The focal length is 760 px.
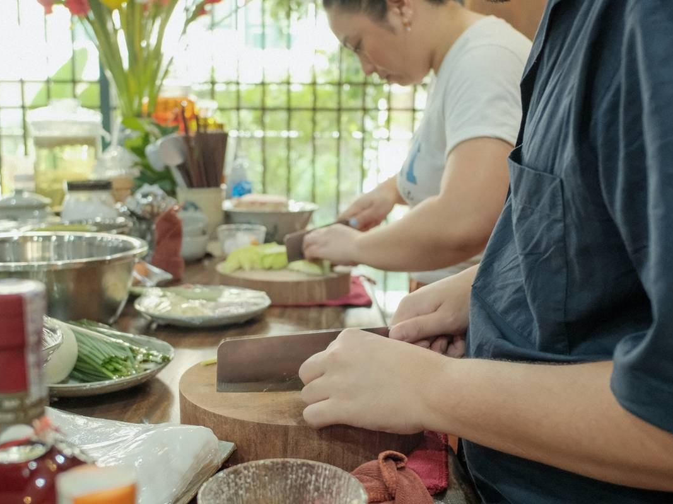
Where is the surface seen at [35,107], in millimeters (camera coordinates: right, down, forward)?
(-2032, -976, 5048)

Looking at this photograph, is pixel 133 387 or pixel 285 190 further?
pixel 285 190

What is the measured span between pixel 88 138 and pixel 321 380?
257cm

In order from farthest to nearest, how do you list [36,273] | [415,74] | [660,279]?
[415,74], [36,273], [660,279]

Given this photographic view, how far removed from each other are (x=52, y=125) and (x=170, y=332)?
1.85 m

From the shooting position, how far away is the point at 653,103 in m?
0.58

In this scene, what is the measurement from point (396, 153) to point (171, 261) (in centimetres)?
328

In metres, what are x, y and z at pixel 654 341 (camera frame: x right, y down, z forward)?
(0.24, 0.07, 0.58)

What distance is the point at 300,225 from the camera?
9.41 ft

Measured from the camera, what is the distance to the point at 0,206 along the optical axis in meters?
2.20

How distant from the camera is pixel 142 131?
3.00 m

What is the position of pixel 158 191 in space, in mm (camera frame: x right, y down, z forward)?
(-544, -184, 2297)

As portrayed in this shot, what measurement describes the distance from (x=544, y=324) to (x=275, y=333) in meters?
0.87

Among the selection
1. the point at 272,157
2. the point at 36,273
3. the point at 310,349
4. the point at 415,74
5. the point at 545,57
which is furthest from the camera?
the point at 272,157

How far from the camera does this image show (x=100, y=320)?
1442mm

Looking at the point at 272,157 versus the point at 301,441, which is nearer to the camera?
the point at 301,441

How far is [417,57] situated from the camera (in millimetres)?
2141

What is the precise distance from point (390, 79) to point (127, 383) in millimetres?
1488

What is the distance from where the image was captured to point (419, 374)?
2.62 ft

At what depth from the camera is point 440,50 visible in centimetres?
209

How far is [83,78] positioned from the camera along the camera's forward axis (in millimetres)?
5747

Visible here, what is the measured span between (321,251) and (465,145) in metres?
0.48

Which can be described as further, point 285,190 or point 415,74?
point 285,190
